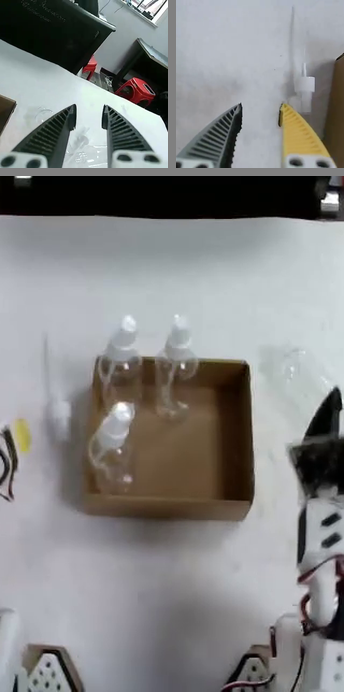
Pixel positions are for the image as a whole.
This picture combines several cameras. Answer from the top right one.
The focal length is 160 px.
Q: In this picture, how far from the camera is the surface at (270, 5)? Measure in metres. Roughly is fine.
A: 0.25 m
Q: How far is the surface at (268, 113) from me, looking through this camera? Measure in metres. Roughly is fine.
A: 0.20 m
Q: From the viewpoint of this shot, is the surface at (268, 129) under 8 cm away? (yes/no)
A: no
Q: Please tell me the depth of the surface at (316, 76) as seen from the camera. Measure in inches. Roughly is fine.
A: 9 in
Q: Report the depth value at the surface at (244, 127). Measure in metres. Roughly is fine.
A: 0.19 m
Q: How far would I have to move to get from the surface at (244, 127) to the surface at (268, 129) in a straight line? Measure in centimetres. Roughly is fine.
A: 3 cm
